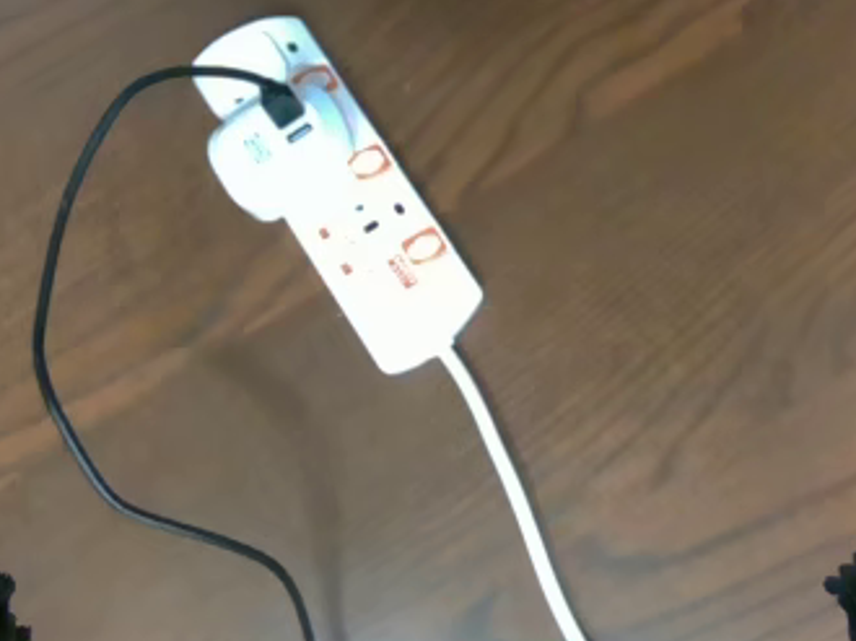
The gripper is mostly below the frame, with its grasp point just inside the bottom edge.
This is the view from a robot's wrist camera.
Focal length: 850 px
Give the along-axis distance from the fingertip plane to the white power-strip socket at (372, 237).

337 mm

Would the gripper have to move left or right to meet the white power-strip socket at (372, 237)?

left

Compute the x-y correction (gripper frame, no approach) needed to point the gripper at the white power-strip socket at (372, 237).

left: 18 mm, down: 73 mm

